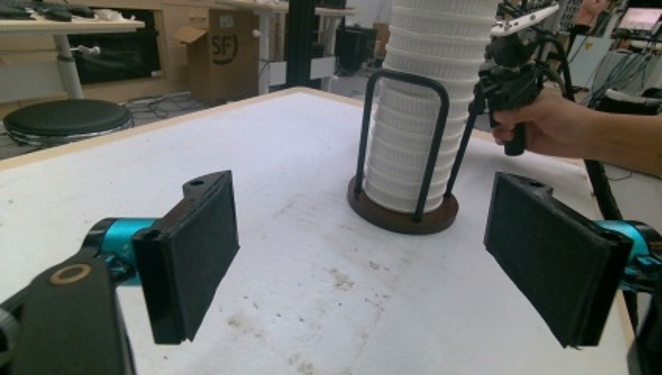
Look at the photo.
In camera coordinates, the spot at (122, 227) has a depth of 78 millimeters.
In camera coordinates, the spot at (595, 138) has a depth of 372 millimeters.
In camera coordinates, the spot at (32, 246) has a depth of 236 millimeters.
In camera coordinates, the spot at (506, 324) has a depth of 218 millimeters.
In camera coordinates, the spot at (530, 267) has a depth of 83 millimeters.
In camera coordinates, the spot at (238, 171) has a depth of 364 millimeters.
